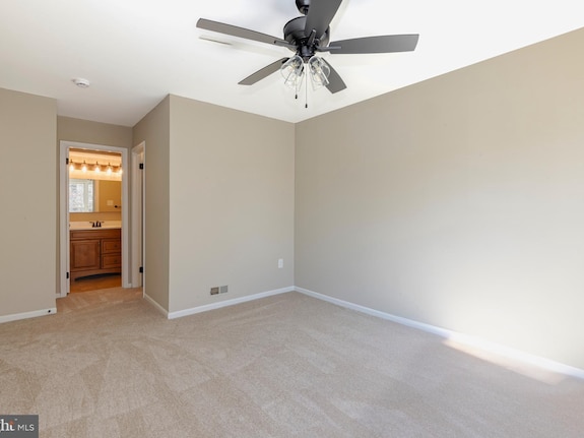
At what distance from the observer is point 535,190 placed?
2.41m

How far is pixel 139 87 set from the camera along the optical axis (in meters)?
3.18

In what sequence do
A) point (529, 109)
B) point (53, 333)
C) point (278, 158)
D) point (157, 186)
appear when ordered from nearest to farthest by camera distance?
point (529, 109)
point (53, 333)
point (157, 186)
point (278, 158)

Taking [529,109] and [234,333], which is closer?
[529,109]

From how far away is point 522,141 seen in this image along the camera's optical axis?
247 cm

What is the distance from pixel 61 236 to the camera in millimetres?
4142

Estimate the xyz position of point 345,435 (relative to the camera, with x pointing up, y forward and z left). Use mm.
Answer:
(-1173, 1659, -292)

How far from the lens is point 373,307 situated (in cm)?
354

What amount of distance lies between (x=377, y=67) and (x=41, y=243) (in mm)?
4019

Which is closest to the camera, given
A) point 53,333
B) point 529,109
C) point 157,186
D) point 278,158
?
point 529,109

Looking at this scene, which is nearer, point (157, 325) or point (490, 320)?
point (490, 320)

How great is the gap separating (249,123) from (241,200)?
1.03m

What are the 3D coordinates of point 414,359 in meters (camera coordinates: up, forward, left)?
(-1.15, 2.51, -1.01)

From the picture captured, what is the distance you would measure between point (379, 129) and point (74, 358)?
11.9 feet

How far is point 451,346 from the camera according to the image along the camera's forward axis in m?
2.74

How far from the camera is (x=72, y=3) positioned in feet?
6.27

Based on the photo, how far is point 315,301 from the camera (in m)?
4.06

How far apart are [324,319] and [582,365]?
2.11 metres

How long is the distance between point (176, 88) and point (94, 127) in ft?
6.44

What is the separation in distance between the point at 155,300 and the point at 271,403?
2412 mm

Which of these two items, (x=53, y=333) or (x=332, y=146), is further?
(x=332, y=146)

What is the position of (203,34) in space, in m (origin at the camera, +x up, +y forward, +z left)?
(1.36, 2.25, 0.65)

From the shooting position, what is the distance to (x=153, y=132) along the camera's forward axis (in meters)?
3.83
